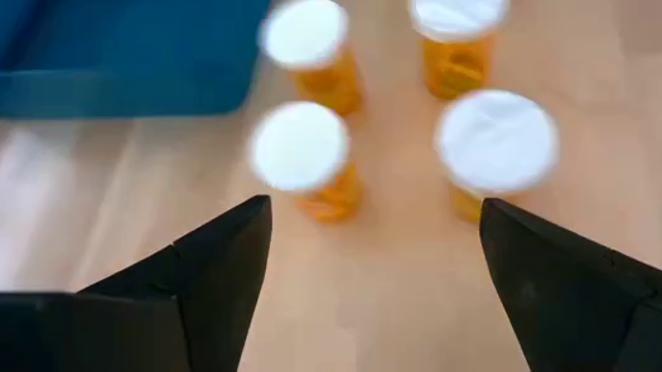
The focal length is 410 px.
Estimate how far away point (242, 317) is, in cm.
8.8
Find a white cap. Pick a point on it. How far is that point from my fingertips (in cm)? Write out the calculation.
Where the fingertips would meet: pixel (376, 220), depth ≈ 11.0 cm
White cap: pixel (496, 138), depth ≈ 16.4 cm
Ahead = object depth − fingertip depth = 16.4 − 11.0 = 5.4 cm
Right of the fingertips ≈ 5.3 cm
Down from the fingertips ≈ -2.3 cm
Distance = √(ahead² + right² + down²) = √(5.4² + 5.3² + (-2.3)²) = 7.9 cm
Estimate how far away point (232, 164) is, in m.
0.271
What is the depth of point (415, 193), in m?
0.234
